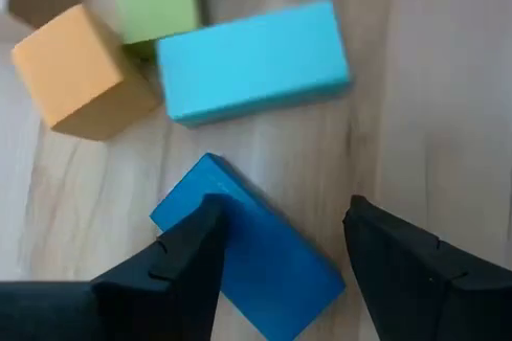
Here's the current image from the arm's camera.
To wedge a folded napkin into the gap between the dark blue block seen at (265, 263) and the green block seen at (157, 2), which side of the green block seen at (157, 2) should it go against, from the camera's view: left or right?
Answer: right
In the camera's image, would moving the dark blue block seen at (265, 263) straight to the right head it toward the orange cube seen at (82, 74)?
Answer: no
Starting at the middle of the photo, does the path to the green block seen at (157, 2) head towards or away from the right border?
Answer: away from
